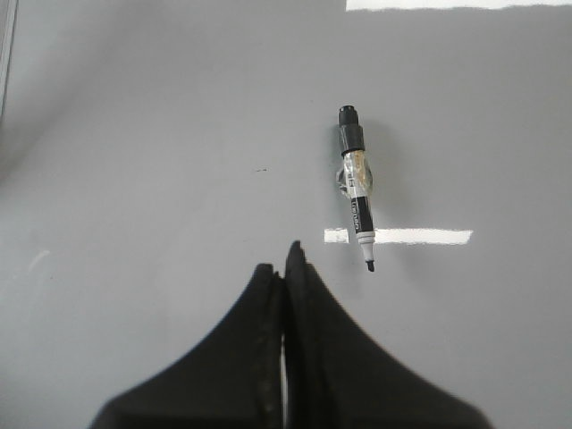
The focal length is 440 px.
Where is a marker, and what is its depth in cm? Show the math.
Position in the image: (356, 170)
Edge pixels: (348, 105), (369, 270)
Size in the image = √((369 − 348)² + (270 − 105)²) = 166 px
Actual size ≈ 13.5 cm
Depth = focal length × actual size / size in the image = 440 × 13.5 / 166 = 35.8 cm
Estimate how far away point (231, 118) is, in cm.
38.6
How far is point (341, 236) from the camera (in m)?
0.368
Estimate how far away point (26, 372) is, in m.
0.349
